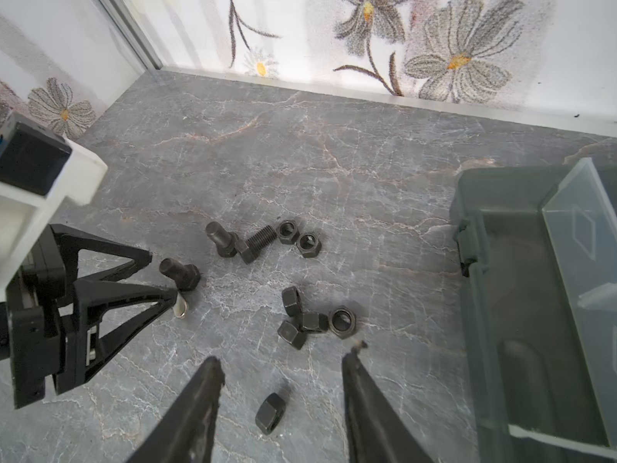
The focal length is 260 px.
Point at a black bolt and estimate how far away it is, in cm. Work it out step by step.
Position in the image: (249, 246)
Opposite edges: (240, 253), (275, 231)
Apparent span = √((275 - 240)² + (253 - 231)²) = 41 px
True span ≈ 4.0 cm
Depth = focal length × true span / apparent span = 260 × 4.0 / 41 = 25.4 cm
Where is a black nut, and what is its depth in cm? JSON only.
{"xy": [272, 409], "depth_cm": 18.2}
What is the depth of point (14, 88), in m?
0.456
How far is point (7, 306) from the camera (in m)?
0.141
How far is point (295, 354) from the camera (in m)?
0.213
